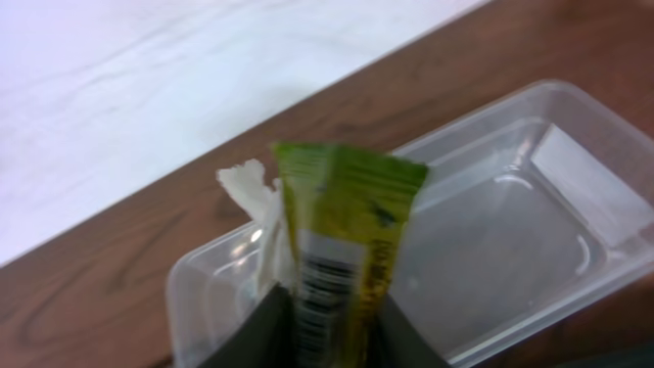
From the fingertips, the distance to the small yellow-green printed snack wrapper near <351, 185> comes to 4 cm.
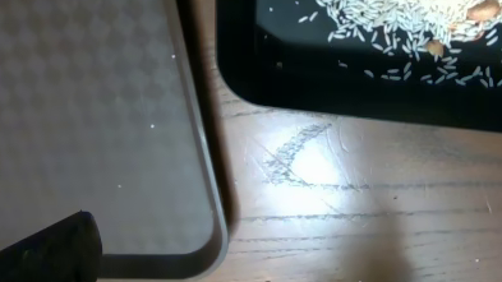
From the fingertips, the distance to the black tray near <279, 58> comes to 16 cm.
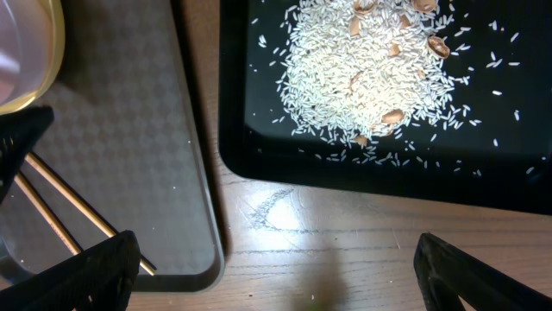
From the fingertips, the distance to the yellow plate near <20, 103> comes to 28 cm.
